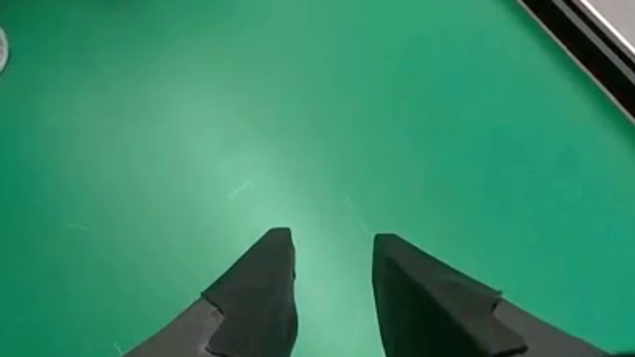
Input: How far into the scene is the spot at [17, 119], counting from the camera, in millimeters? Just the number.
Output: 327
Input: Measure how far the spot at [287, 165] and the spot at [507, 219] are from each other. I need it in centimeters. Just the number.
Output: 14.3
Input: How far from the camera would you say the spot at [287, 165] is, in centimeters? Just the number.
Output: 33.8
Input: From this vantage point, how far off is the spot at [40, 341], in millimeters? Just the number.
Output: 279
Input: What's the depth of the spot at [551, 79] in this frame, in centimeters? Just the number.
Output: 39.4
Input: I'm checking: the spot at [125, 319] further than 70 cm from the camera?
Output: no
